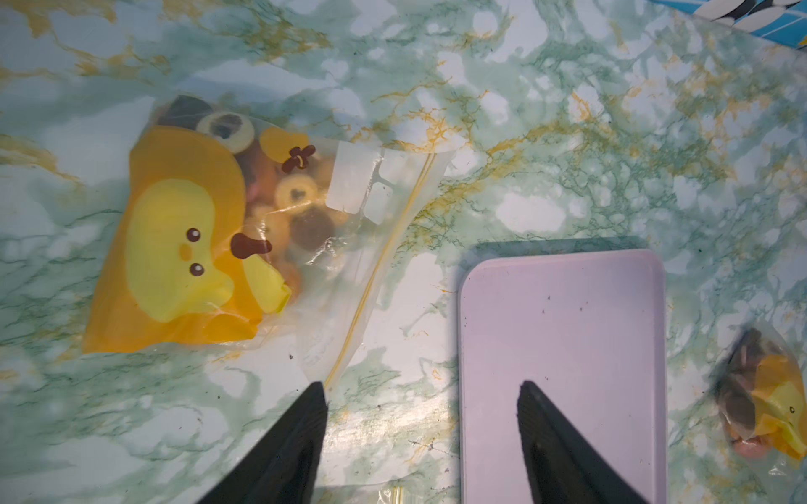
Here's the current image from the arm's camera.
- To come at the yellow zip strip @ x=368, y=287 from its side facing the gripper, should you approach it from its left or right, in the camera's view?
- Right
- Printing this photo line by line beginning at the top, would the cookies @ x=301, y=192 start printing earlier than the yellow zip strip @ x=368, y=287?
- Yes
- If your eyes travel up the frame, which of the cookies @ x=301, y=192 or the yellow zip strip @ x=368, y=287 is the final one they meet?
- The cookies
